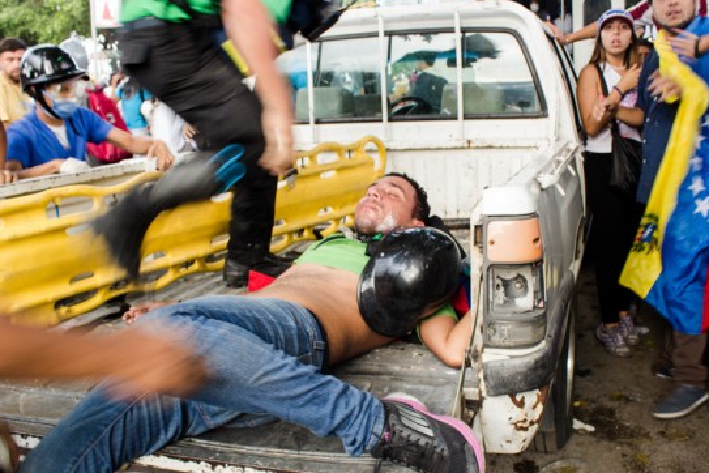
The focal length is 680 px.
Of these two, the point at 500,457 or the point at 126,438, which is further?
the point at 500,457

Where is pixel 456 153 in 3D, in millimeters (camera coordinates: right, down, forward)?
(690, -561, 4620)

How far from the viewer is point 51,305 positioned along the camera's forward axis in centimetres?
288

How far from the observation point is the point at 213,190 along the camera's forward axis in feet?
7.19

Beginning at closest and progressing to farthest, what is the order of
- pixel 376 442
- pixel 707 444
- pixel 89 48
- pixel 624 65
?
pixel 376 442
pixel 707 444
pixel 624 65
pixel 89 48

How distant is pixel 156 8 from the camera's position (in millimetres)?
2415

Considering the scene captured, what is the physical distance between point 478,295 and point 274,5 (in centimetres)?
117

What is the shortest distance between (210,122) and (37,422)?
1.16 m

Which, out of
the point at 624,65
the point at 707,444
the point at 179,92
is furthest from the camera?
the point at 624,65

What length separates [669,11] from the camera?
11.9ft

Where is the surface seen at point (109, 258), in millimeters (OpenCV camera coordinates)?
(-813, 72, 2260)

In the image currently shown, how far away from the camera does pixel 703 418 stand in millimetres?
3495

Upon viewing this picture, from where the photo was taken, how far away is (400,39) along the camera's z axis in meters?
4.74

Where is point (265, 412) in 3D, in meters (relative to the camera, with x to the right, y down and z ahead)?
(-0.27, 0.53, 2.06)

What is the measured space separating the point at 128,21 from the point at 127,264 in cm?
91

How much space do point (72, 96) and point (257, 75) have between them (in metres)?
2.57

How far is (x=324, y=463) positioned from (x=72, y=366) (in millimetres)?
995

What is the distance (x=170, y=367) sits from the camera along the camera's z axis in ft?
4.43

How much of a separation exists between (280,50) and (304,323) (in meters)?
0.93

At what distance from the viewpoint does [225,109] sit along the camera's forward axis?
2340 mm

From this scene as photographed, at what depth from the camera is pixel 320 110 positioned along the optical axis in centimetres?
495

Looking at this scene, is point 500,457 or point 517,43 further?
point 517,43

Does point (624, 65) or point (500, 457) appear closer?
point (500, 457)
